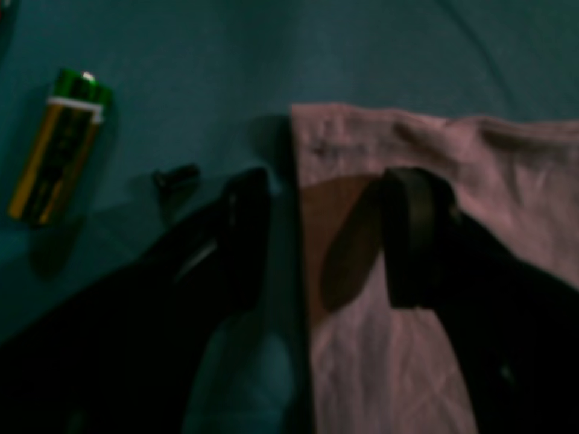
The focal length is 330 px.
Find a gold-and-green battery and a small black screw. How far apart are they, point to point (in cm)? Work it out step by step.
Gold-and-green battery: at (60, 148), depth ≈ 10.4 cm
Small black screw: at (177, 177), depth ≈ 11.0 cm
Difference in the image plane ≈ 3.6 cm
Depth difference = 11.0 − 10.4 = 0.6 cm
Straight-line distance = √(difference in the image plane² + depth difference²) = √(3.6² + 0.6²) = 3.6 cm
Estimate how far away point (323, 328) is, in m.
0.116
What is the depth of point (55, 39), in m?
0.106
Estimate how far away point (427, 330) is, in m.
0.118
